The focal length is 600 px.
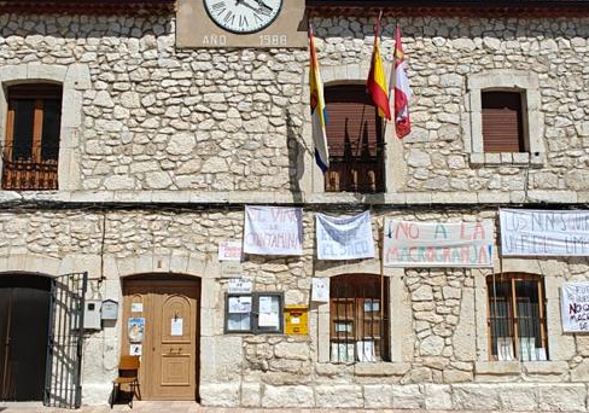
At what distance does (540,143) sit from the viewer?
26.9 feet

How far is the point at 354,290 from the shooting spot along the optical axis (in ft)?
26.7

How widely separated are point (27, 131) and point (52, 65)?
0.98 meters

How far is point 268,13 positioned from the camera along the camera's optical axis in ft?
27.6

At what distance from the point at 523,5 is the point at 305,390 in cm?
604

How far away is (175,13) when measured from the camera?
8405mm

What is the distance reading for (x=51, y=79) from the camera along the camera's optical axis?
8.16m

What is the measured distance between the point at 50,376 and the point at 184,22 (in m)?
5.07

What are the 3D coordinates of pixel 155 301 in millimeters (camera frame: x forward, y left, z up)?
(8070, 1870, -1269)

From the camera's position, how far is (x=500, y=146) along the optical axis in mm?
8419

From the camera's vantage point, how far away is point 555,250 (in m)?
8.02

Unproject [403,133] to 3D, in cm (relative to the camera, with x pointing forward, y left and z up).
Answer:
(767, -141, 94)

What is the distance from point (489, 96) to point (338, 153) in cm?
234

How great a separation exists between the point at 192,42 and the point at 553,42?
16.8ft

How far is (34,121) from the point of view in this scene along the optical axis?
835 centimetres

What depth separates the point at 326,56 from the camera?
8.35 metres

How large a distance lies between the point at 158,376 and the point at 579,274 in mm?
5770

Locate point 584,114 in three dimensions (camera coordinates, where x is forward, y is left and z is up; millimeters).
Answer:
(8311, -4051, 1289)
